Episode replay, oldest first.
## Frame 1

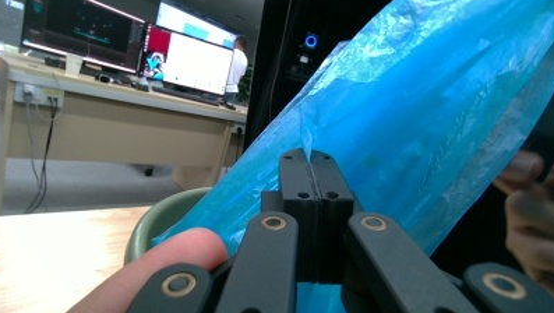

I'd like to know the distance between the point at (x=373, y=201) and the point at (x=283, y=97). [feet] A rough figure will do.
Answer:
5 feet
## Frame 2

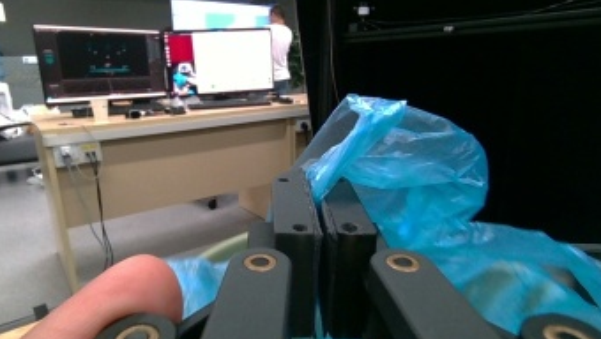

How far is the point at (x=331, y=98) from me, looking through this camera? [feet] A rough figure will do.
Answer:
5 feet
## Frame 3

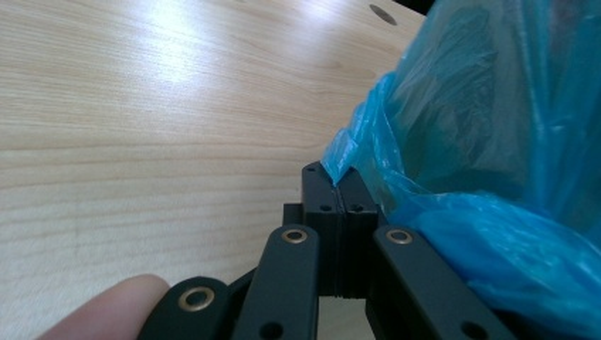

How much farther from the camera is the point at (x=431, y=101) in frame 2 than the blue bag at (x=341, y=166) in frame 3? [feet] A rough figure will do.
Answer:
4 feet
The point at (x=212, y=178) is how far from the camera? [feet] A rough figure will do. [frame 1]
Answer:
7 feet
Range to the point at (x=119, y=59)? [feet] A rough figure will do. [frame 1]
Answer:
6 feet
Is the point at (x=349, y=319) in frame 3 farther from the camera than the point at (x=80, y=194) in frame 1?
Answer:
No
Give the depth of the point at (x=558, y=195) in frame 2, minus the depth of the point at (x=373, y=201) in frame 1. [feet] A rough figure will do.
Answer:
3 feet
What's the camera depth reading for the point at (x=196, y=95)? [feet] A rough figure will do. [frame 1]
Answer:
7 feet
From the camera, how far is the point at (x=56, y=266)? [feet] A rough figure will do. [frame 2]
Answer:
6 feet
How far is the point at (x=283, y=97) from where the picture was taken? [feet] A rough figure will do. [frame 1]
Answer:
6 feet
